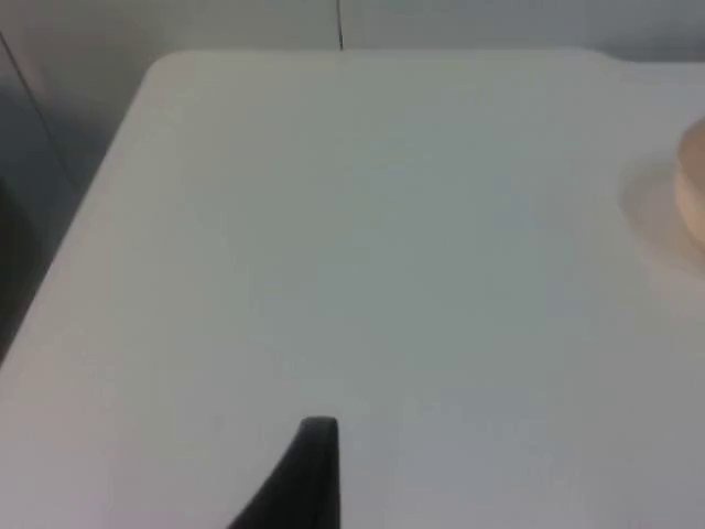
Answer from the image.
Question: Not the pixel distance, the real one: how far is the point at (625, 385) from the point at (433, 352) in cm? Return JSON.
Answer: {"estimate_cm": 13.0}

Question: Guess how far the point at (625, 385) is from the lens. Report lengths in cm. Return JSON.
Answer: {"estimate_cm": 45.9}

Question: What's the z-distance of the point at (470, 377) from the camera in cm? Return JSON.
Answer: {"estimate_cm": 46.8}

Question: Tell me how far into the scene the point at (21, 479) sits, measured from the camera. Report lengths in cm. Return JSON.
Answer: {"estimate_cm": 42.4}

Question: The point at (470, 377) from the point at (662, 444), distance in cm? Return JSON.
Answer: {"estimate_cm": 12.5}

Question: distance camera the point at (662, 444)
Report lengths in cm. Return JSON.
Answer: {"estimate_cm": 42.8}

